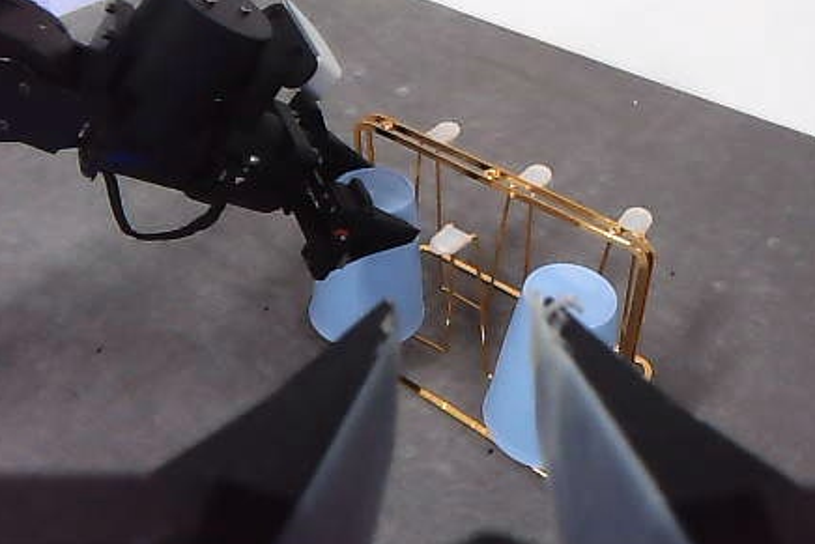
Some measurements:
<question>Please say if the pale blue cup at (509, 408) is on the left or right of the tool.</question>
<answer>right</answer>
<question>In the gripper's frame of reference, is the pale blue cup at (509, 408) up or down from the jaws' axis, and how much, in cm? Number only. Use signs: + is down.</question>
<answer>25.2</answer>
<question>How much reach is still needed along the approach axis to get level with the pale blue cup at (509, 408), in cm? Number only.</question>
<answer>30.3</answer>
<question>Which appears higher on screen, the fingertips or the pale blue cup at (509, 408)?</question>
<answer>the fingertips</answer>
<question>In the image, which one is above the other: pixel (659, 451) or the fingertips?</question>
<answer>the fingertips</answer>
